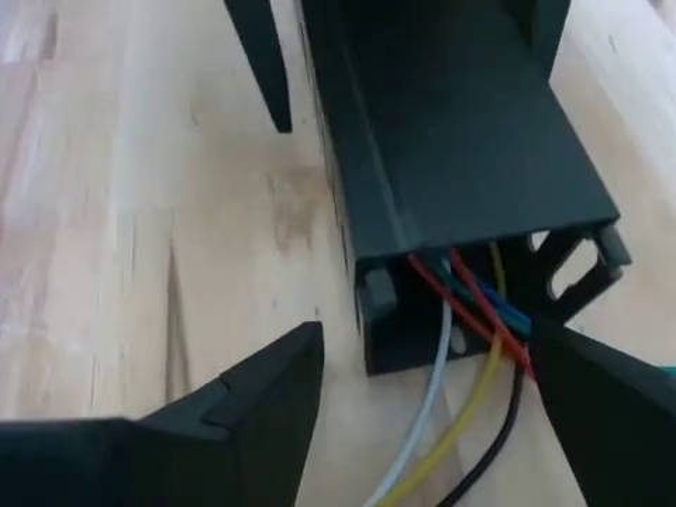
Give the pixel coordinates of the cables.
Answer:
[480,326]

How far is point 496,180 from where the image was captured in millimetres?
88

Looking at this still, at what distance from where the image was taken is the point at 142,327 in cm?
11.8

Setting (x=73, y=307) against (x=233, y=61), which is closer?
(x=73, y=307)

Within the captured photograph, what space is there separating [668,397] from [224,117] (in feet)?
0.456

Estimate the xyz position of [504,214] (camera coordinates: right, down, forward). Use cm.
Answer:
(3.2, -0.7, 8.4)

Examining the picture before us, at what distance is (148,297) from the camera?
12.1cm

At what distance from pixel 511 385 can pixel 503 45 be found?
8.3cm

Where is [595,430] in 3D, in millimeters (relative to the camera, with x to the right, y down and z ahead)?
(45, 31, 75)

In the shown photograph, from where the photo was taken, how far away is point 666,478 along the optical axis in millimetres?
58

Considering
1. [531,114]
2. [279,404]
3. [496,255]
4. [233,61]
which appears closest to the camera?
[279,404]

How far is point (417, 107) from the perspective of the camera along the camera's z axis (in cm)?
9.9

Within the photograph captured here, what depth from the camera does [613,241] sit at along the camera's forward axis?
0.083 metres

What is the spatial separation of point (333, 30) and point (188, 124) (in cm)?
6.1

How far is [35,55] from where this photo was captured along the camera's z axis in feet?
0.553

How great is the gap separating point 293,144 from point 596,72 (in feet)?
0.358

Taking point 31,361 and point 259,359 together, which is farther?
point 31,361

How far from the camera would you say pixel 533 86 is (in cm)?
10.2
